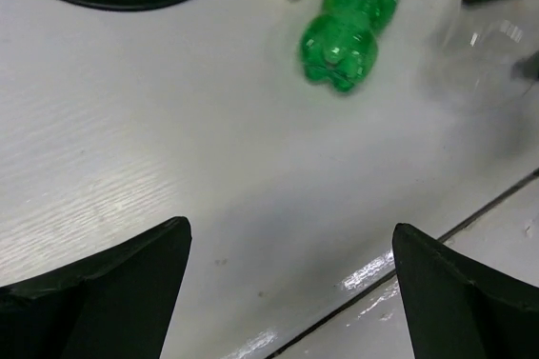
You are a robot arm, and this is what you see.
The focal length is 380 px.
Q: Always grabbing the leftmost remaining item in view, which of the metal strip at (457, 231) or the green bottle at (352, 12) gets picked second?
A: The metal strip
Q: A horizontal scan of the image sees the metal strip at (457, 231) before the green bottle at (352, 12). At which edge, left or right, does the scan finish?
A: Left
